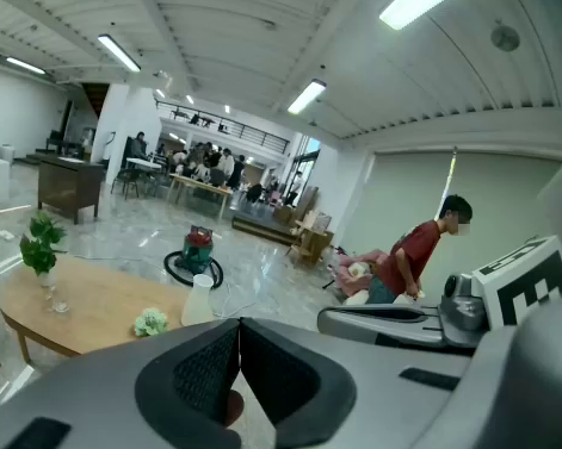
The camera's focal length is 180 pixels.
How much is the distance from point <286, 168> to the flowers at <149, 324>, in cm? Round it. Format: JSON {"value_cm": 584}
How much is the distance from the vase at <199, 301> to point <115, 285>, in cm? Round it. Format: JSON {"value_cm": 45}
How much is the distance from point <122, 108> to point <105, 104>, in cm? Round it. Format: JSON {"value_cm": 55}
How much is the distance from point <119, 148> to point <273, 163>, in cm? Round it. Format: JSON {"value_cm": 461}
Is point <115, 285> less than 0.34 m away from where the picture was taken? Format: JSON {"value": false}
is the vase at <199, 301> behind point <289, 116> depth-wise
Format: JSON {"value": false}
